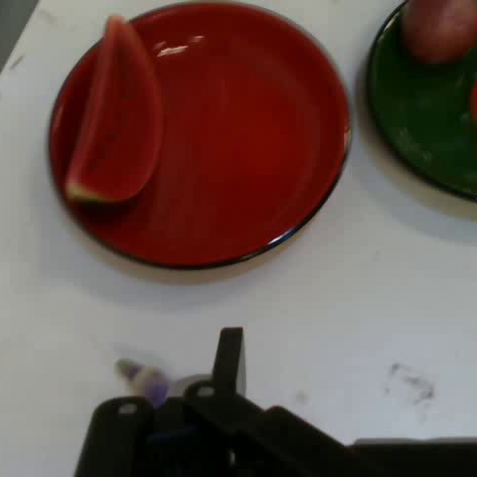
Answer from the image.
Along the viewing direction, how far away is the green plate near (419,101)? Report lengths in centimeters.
Roughly 52.7 cm from the viewpoint.
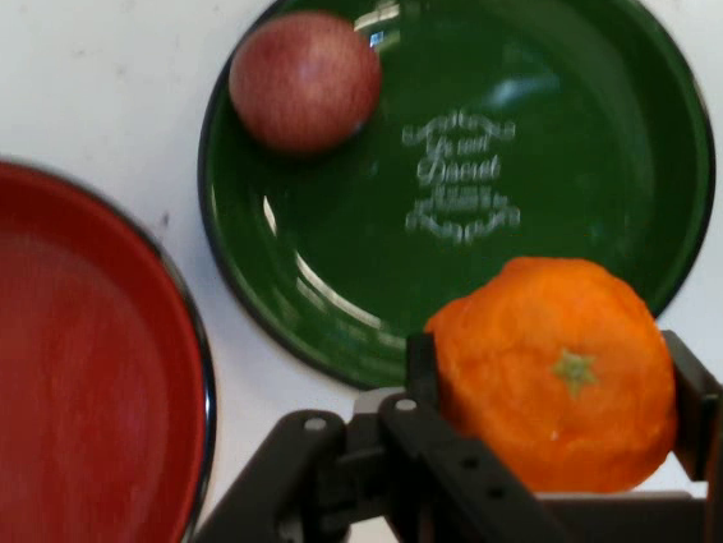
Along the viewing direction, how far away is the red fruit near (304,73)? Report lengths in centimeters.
Roughly 32.4 cm from the viewpoint.
